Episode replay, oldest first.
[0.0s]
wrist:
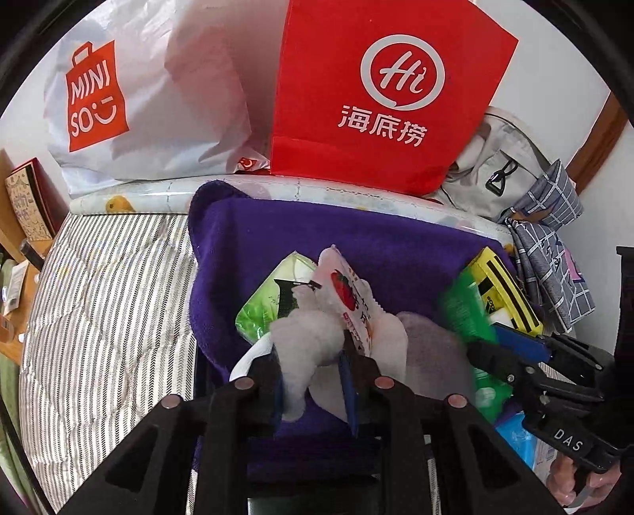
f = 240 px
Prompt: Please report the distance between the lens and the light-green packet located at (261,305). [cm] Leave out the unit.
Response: 16.4

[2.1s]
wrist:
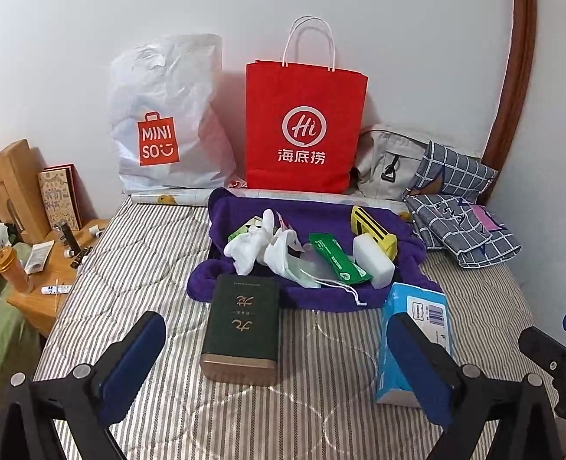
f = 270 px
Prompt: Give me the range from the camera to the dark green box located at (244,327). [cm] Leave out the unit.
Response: 27.0

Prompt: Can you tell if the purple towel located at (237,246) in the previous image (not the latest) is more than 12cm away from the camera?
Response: yes

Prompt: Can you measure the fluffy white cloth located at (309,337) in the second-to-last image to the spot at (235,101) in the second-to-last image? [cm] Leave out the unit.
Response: 23.7

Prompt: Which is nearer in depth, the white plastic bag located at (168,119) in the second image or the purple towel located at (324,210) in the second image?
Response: white plastic bag

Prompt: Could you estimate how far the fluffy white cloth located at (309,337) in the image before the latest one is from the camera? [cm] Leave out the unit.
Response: 9.6

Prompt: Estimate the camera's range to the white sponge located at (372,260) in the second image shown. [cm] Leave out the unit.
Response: 39.4

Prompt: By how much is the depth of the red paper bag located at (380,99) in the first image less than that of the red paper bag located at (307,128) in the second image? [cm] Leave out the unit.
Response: 31.0

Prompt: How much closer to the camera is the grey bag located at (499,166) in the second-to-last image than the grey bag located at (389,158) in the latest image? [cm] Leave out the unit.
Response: 30.1

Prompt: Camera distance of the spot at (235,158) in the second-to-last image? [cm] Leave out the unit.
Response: 23.7

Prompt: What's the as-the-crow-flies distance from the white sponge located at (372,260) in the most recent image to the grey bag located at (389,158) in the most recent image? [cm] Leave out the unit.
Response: 27.9

